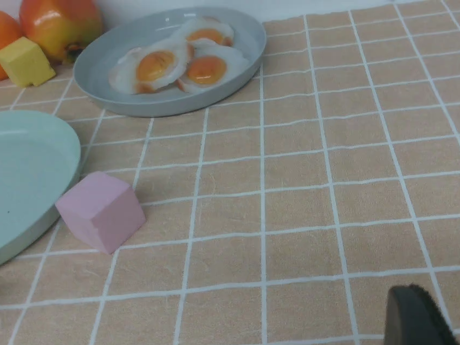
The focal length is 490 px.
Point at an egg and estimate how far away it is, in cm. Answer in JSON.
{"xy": [219, 63], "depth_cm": 46.0}
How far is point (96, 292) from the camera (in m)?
0.30
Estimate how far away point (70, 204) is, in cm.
30.8
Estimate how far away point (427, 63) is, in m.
0.44
